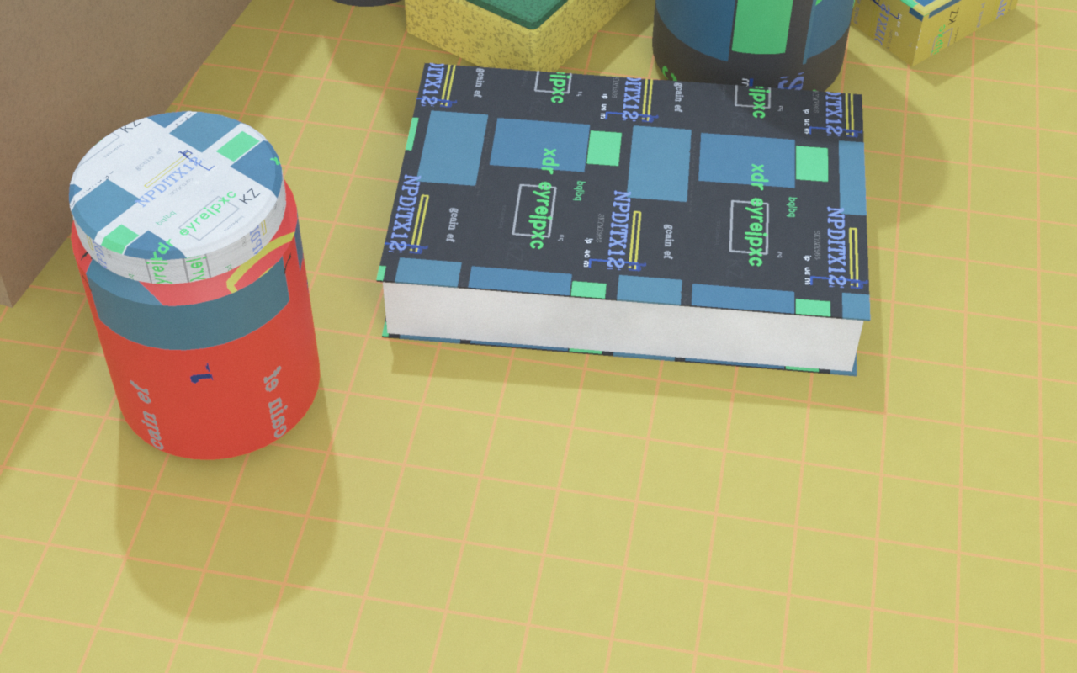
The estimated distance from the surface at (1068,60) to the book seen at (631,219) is 0.24 m.
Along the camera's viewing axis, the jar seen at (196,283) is 0.53 m out.
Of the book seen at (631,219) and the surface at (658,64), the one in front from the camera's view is the book seen at (631,219).
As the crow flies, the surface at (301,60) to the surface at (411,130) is 0.10 m.
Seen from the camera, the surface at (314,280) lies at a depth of 0.66 m.
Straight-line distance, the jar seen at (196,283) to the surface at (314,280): 0.13 m.
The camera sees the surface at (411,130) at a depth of 0.66 m.
